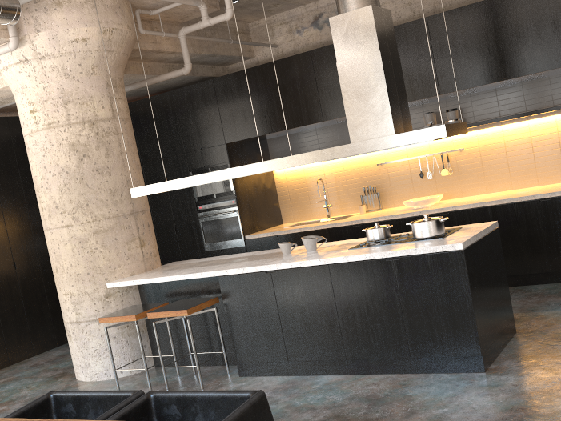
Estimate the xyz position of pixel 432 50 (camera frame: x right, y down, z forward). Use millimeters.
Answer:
(1641, -1721, 7647)

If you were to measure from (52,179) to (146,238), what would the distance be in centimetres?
108

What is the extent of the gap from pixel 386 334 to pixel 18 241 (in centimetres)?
549

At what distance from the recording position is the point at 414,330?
17.2ft

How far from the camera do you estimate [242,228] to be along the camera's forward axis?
927 centimetres

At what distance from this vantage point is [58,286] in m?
7.14

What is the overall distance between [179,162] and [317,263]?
4.51 m

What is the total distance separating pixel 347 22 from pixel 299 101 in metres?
3.11

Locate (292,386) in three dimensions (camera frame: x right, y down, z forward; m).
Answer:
(0.10, 1.39, 5.59)

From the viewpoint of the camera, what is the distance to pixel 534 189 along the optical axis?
313 inches

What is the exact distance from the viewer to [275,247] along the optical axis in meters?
9.04

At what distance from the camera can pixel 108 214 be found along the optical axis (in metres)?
6.94

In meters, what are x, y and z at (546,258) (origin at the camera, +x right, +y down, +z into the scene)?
(2.78, 0.51, 7.33)

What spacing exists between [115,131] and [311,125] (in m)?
2.62

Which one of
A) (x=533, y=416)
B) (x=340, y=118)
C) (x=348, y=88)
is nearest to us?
(x=533, y=416)

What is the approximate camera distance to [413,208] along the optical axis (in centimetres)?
853

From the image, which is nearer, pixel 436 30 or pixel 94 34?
pixel 94 34

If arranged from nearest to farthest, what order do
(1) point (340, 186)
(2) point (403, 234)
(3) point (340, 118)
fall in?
(2) point (403, 234) < (3) point (340, 118) < (1) point (340, 186)

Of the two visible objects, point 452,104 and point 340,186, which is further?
point 340,186

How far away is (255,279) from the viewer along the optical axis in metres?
5.90

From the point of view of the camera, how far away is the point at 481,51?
7.38m

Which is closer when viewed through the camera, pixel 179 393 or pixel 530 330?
pixel 179 393

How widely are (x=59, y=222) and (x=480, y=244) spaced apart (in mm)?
4001
